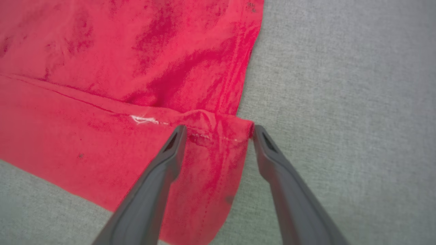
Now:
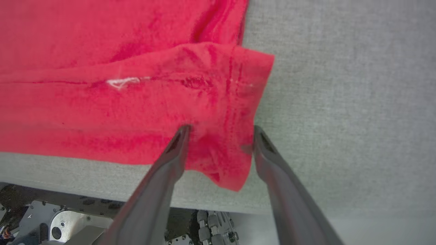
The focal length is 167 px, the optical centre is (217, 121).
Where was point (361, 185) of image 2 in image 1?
out of view
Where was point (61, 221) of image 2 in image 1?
out of view
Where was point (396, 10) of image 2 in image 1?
[381, 212]
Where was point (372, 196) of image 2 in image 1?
out of view
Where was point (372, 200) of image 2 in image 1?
out of view
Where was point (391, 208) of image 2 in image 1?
out of view
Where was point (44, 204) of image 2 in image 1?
out of view
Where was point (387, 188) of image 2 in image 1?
out of view
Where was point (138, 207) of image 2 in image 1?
on the gripper
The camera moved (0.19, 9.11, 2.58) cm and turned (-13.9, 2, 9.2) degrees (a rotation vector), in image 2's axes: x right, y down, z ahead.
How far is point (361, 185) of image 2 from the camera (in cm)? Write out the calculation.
Match in image 1: out of view, so can't triangulate
Depth by eye ≈ 11.9 cm
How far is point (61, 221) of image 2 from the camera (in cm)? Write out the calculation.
Match in image 1: out of view, so can't triangulate
Depth by eye ≈ 32.9 cm
